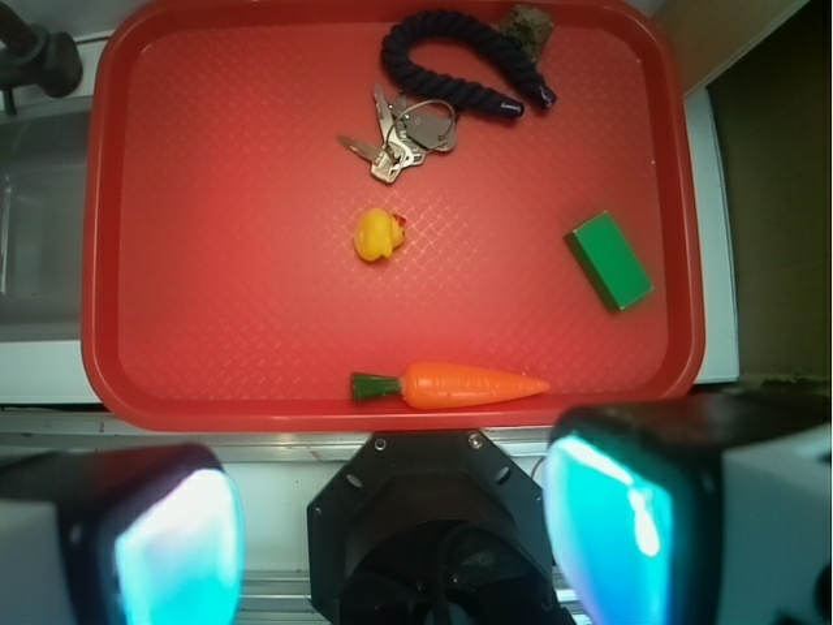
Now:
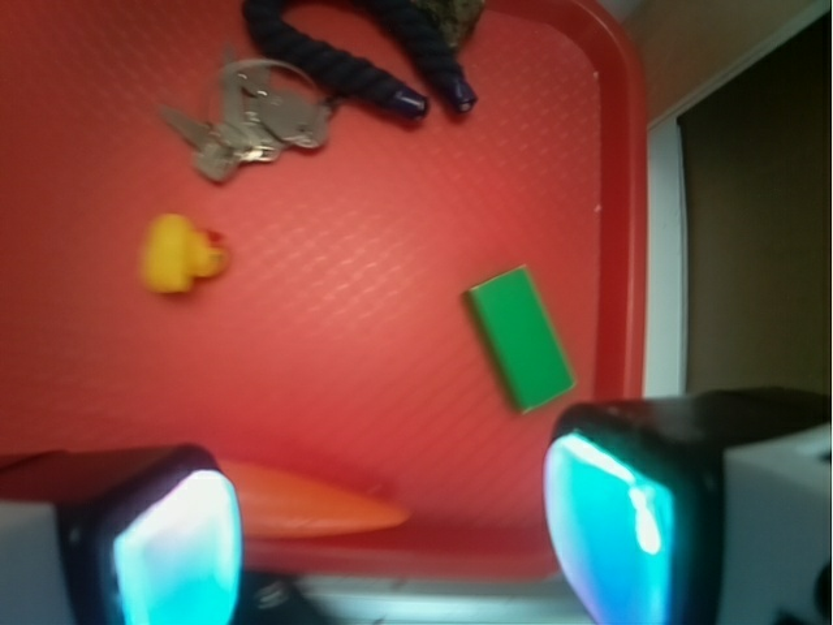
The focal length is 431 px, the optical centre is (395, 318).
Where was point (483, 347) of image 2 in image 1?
[584, 271]
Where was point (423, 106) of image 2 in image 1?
[520, 109]
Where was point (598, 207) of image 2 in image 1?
[653, 161]
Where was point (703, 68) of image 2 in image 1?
[718, 49]
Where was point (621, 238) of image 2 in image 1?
[673, 181]
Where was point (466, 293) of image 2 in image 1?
[567, 235]
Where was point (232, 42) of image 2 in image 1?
[376, 82]
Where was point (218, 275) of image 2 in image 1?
[401, 245]
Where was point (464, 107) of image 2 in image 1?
[548, 105]
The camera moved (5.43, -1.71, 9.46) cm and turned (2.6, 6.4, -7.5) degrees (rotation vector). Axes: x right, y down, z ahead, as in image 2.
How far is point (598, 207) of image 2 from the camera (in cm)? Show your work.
In image 1: (653, 161)
Lens distortion: too large to triangulate
Estimated depth ≈ 21.7 cm
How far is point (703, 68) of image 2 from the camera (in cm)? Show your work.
In image 1: (718, 49)
Lens distortion: too large to triangulate
Estimated depth ≈ 18.9 cm
